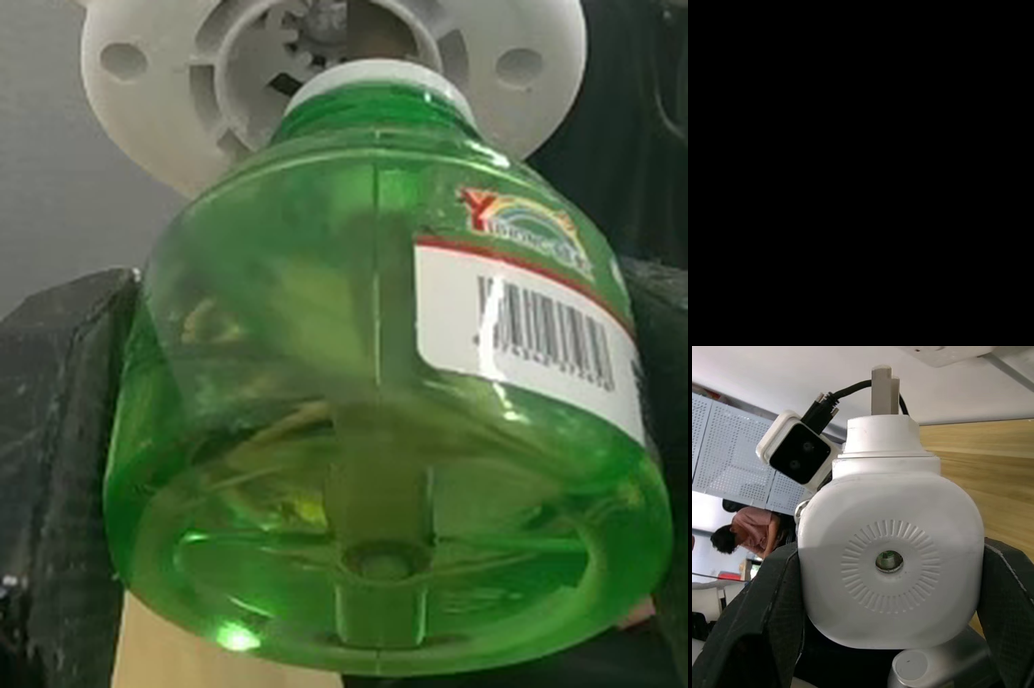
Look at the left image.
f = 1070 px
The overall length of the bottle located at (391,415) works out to 53 mm.
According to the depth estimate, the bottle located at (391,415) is 64 mm from the camera.
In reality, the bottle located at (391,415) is 37 mm wide.
